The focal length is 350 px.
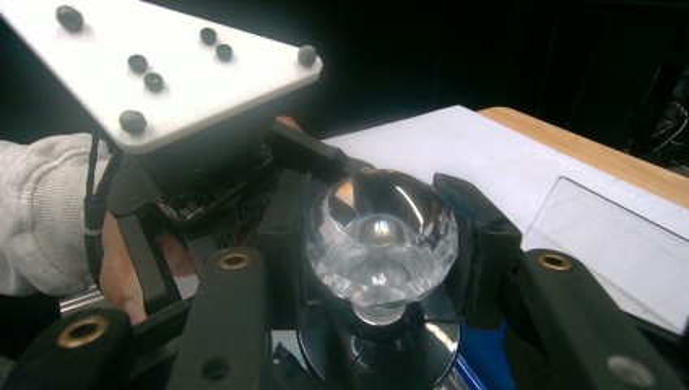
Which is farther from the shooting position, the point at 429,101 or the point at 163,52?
the point at 429,101

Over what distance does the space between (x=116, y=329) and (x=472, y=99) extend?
61.11 inches

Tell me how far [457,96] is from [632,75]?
58.1 centimetres

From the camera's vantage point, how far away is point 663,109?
150.3 centimetres

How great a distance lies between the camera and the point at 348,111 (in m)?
1.142

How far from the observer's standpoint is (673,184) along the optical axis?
1.327 feet

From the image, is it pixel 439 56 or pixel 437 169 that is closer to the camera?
pixel 437 169

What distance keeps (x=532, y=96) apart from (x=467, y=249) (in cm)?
154.1

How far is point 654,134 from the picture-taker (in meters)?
1.537

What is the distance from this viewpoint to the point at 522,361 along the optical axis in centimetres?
6.7

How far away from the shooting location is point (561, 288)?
6.1 cm

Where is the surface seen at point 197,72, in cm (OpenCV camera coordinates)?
(-3.7, -3.1, 8.9)

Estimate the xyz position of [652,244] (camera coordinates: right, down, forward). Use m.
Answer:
(0.185, 0.030, 0.210)

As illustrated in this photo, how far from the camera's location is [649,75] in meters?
1.203

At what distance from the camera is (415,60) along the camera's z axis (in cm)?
121.5

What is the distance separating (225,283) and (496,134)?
1.682ft

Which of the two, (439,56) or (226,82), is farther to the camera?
(439,56)
